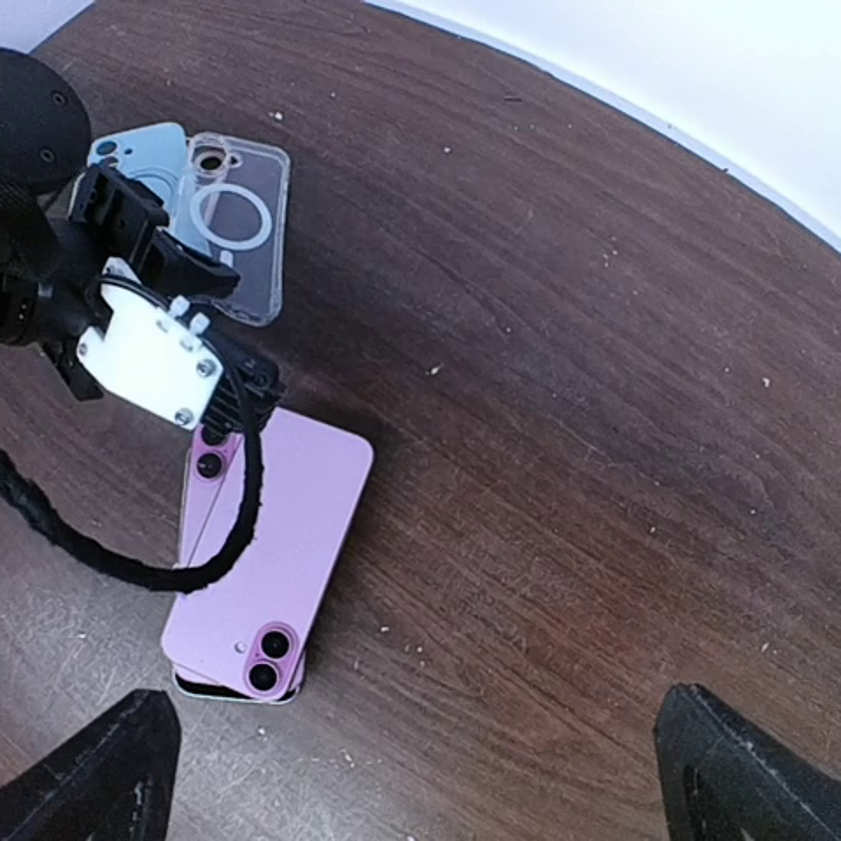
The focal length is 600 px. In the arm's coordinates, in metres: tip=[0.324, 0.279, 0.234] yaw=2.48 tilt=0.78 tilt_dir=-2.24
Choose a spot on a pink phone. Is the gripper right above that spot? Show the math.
Pink phone: at (235, 635)
Spot straight below the gripper: (417, 666)
Offset right in the image ~ -0.089 m
Offset up in the image ~ 0.017 m
Image right, in the arm's axes = (cos(yaw), sin(yaw)) = (cos(2.48), sin(2.48)) = (-0.789, 0.614)
Image up, in the arm's axes = (-sin(yaw), cos(yaw)) = (-0.614, -0.789)
Move = offset right * image right + offset up * image up = -0.089 * (-0.789, 0.614) + 0.017 * (-0.614, -0.789) = (0.060, -0.068) m
Target = tip + move = (0.324, 0.279) + (0.060, -0.068) = (0.384, 0.211) m
Distance to move = sqrt(0.060**2 + (-0.068)**2) = 0.091 m
Lined up (within 0.02 m)? 0.091 >= 0.02, so no
